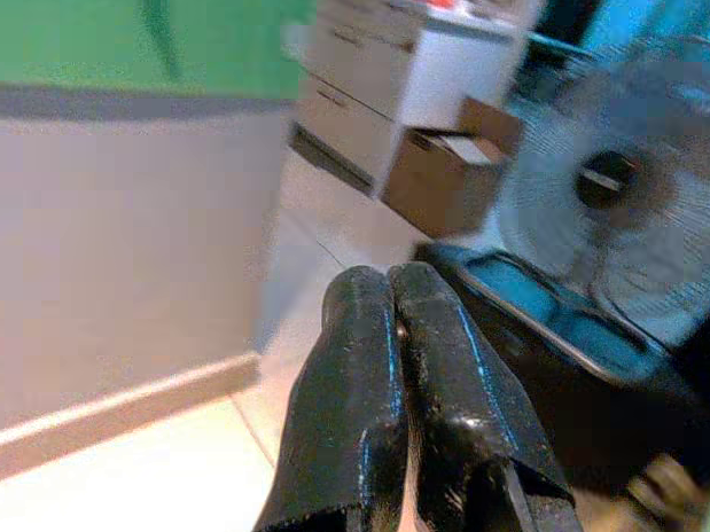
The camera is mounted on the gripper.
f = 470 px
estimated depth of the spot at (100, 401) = 79.8cm
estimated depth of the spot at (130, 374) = 80.4cm
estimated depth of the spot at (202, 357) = 88.3cm
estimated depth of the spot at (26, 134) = 50.5cm
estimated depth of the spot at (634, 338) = 89.4cm
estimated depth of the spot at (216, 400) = 94.2cm
